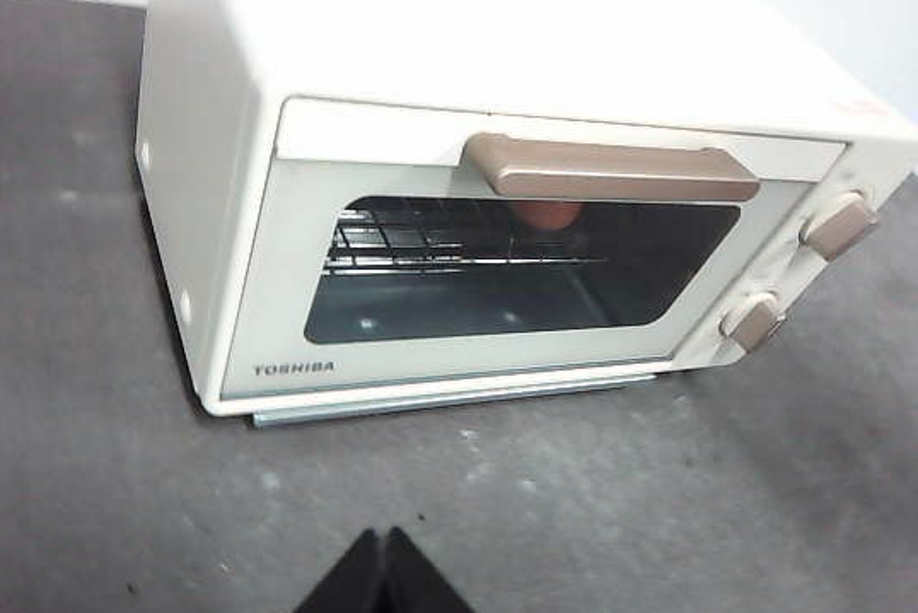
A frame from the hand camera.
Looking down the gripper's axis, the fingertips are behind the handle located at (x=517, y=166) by 18.9 centimeters.
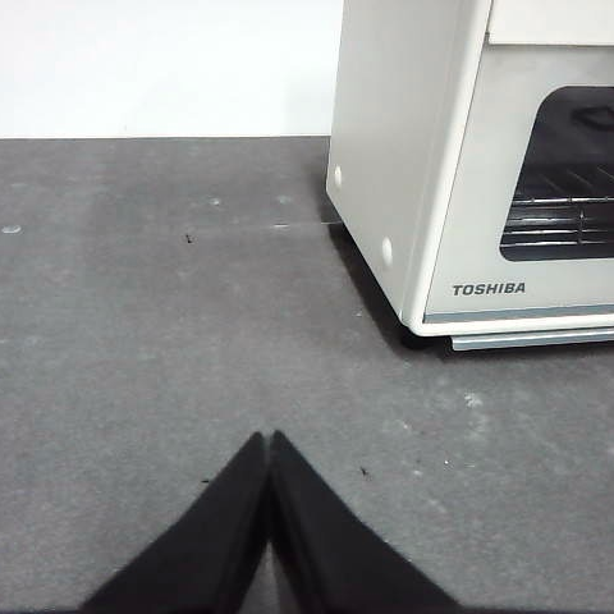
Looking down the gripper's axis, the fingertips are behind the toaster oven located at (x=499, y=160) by 17.1 centimeters.
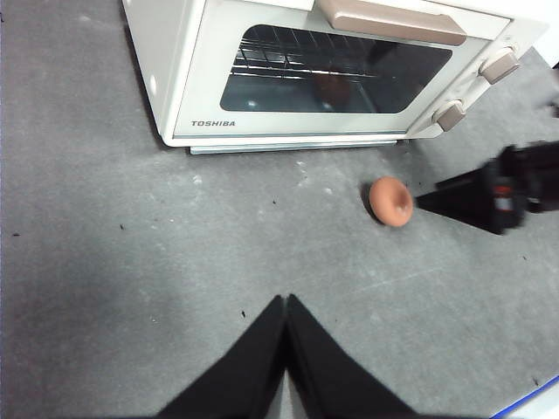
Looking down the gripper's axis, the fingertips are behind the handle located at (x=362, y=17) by 20.1 centimeters.
